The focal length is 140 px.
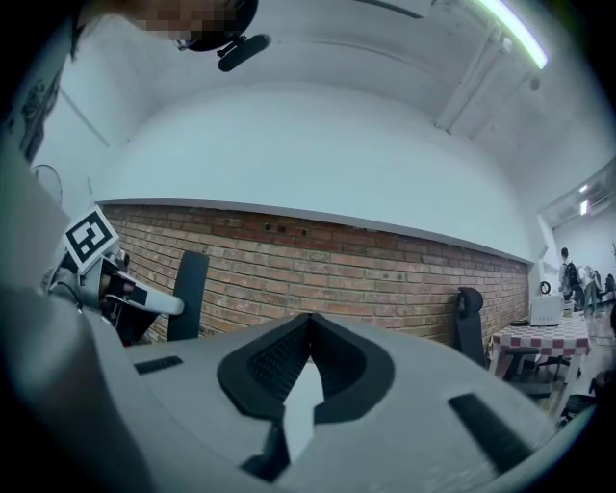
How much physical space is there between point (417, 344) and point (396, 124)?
4.991 feet

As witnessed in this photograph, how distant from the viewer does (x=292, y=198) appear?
64.2 centimetres

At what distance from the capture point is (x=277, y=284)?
658 millimetres

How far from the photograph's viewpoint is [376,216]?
630mm

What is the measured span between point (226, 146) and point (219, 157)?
101 mm

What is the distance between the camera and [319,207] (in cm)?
63.3

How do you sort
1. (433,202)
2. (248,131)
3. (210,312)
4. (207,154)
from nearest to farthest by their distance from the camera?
(210,312)
(433,202)
(207,154)
(248,131)

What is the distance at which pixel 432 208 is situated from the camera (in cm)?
66.3

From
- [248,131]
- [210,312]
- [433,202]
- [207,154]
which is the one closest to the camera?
[210,312]

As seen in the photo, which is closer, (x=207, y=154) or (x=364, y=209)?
(x=364, y=209)

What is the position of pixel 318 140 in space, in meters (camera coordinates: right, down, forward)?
(0.050, -0.635, 0.780)

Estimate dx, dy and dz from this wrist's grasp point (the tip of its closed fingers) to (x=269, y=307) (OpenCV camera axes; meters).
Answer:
(-0.177, 0.244, 0.516)

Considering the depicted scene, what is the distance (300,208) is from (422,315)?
0.845 meters

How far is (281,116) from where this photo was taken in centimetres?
86.0

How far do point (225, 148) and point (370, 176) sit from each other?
2.931 feet

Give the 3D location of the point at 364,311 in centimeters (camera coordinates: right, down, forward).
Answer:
(25.9, 32.6, 63.0)

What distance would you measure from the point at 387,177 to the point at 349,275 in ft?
1.887

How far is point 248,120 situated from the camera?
84.7cm

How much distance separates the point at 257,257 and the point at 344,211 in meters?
0.470

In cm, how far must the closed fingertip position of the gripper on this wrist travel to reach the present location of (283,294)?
58.1

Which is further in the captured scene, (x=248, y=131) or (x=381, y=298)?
(x=248, y=131)

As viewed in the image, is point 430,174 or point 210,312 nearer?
point 210,312

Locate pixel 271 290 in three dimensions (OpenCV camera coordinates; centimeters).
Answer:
(-17.8, 22.1, 64.8)

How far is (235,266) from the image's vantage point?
2.211 ft

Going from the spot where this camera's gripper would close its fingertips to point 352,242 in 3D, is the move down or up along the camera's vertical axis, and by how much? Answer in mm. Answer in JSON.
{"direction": "up", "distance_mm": 59}

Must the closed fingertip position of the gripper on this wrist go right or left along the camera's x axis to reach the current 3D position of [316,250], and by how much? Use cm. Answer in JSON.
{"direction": "right", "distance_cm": 3.8}

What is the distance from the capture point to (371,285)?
2.194 feet
